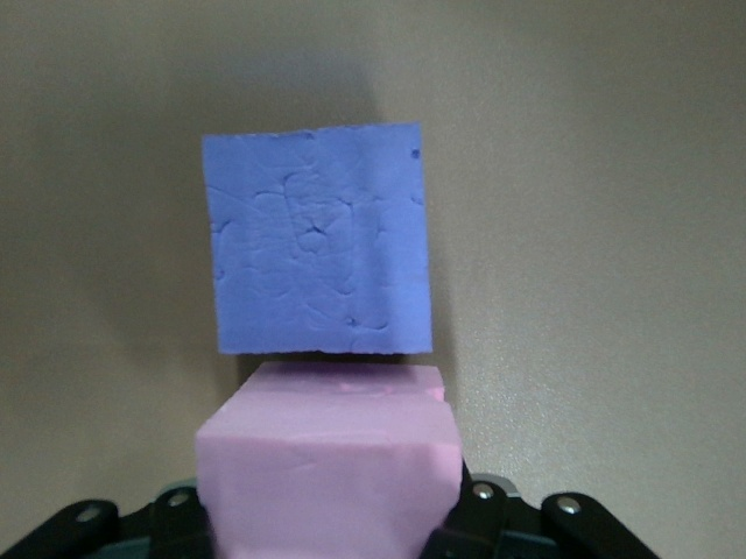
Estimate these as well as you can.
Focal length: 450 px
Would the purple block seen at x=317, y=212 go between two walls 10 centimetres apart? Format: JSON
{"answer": true}
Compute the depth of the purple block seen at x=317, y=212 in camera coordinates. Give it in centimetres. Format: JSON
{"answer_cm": 12.1}
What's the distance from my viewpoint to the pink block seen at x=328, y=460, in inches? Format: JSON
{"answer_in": 4.1}
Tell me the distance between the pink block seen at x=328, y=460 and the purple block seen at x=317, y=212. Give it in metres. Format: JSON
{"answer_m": 0.062}
